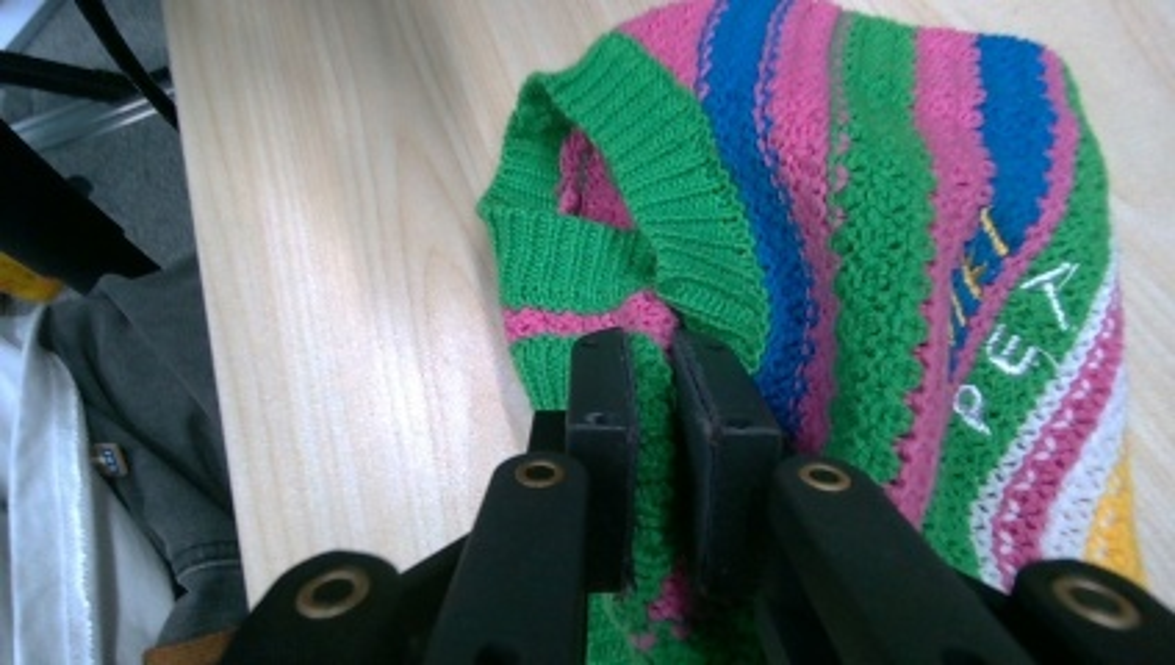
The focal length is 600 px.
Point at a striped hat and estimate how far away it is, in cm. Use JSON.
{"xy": [802, 175], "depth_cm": 9.1}
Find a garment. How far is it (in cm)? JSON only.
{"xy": [87, 599], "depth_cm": 22.0}
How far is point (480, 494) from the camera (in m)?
0.146
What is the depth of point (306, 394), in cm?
16.1
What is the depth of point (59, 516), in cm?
23.2
